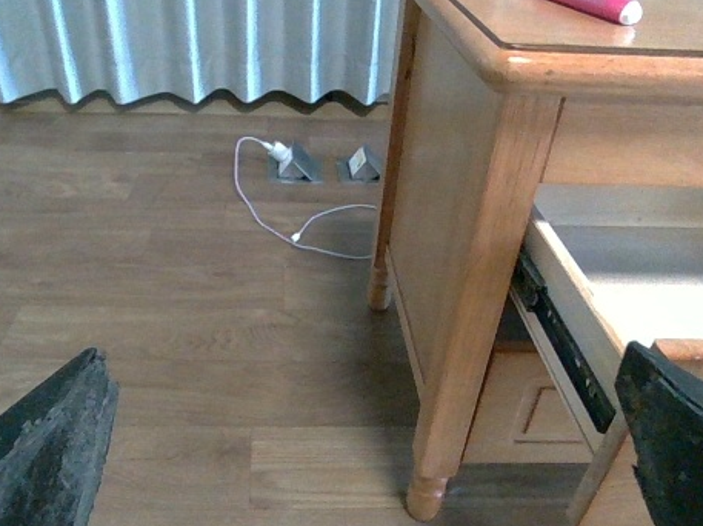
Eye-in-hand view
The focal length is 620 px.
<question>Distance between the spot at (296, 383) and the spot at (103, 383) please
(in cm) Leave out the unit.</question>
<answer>75.6</answer>
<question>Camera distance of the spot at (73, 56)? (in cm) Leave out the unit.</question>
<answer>149.5</answer>
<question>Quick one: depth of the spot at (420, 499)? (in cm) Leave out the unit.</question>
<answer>65.6</answer>
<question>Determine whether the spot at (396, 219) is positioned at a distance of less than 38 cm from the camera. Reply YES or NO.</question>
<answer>NO.</answer>
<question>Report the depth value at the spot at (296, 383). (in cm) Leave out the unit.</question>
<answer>83.6</answer>
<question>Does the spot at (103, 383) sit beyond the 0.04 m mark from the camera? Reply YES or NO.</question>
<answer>YES.</answer>
